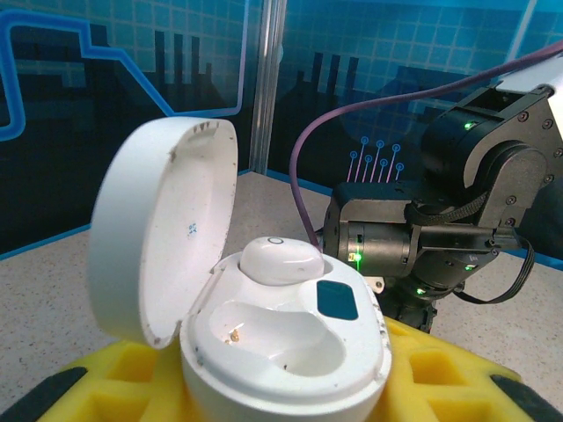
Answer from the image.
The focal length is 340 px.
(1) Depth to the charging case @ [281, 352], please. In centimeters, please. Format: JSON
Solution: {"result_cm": 5.9}
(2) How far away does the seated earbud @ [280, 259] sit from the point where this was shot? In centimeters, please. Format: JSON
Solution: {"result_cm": 7.7}
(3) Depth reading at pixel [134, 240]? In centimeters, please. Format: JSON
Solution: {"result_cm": 4.5}
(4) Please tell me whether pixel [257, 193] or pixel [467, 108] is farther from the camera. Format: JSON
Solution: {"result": "pixel [257, 193]"}
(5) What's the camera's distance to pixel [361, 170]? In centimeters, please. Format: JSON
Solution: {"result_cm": 81.5}
